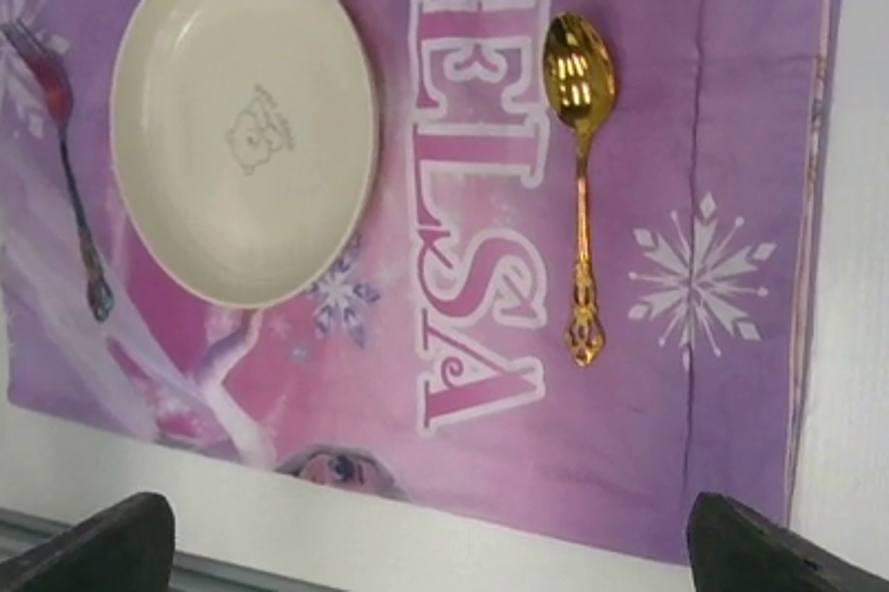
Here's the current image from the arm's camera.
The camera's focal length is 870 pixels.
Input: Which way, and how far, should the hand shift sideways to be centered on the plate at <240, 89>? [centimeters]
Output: left: 11.7 cm
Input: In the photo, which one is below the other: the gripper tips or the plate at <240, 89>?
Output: the gripper tips
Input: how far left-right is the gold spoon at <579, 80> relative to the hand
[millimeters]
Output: right: 63 mm
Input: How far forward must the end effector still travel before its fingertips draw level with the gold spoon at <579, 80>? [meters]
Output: roughly 0.278 m
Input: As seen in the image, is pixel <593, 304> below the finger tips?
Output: no
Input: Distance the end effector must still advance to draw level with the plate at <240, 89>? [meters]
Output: roughly 0.377 m
